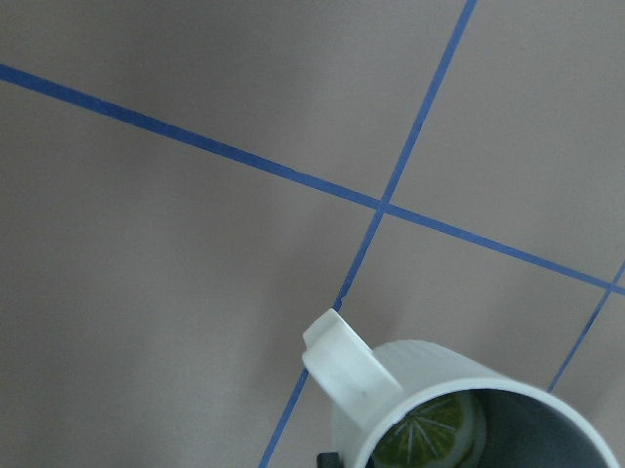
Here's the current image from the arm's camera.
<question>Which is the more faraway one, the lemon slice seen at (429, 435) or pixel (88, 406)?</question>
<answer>Pixel (88, 406)</answer>
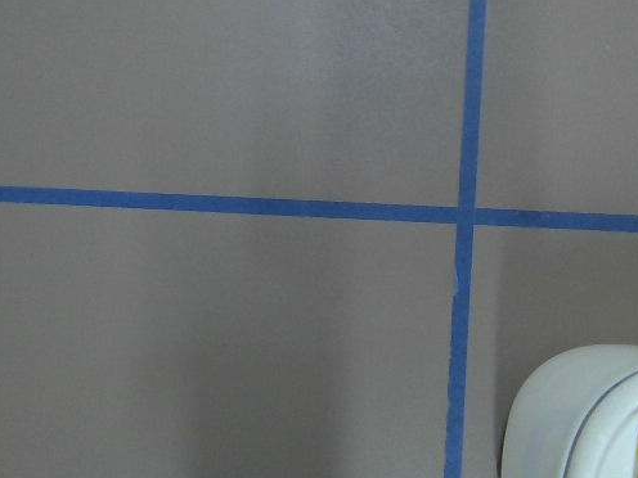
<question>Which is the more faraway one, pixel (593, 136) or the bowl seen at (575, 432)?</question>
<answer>Pixel (593, 136)</answer>
